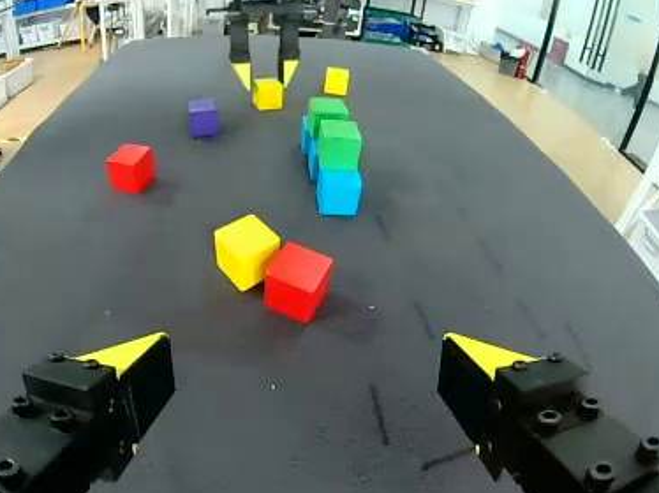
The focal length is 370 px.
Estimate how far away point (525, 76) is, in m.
3.960
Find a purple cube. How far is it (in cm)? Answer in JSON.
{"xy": [199, 111], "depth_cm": 35.4}
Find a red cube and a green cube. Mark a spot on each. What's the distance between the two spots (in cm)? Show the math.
Red cube: pixel (298, 275), depth: about 20.3 cm
Green cube: pixel (337, 147), depth: about 27.9 cm
Gap across the image: about 8.7 cm
Depth gap = 27.9 - 20.3 = 7.6 cm
Straight-line distance = sqrt(gap across the image^2 + depth gap^2) = sqrt(8.7^2 + 7.6^2) = 11.6 cm
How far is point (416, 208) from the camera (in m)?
0.316
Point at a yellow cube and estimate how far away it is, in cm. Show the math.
Pixel: (247, 243)
Opposite edges: (223, 269), (269, 229)
Size in the image = sqrt((269 - 223)^2 + (269 - 229)^2) = 61 px
Actual size: about 3.9 cm
Depth = focal length * actual size / size in the image = 370 * 3.9 / 61 = 23.7 cm
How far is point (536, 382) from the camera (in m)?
0.062
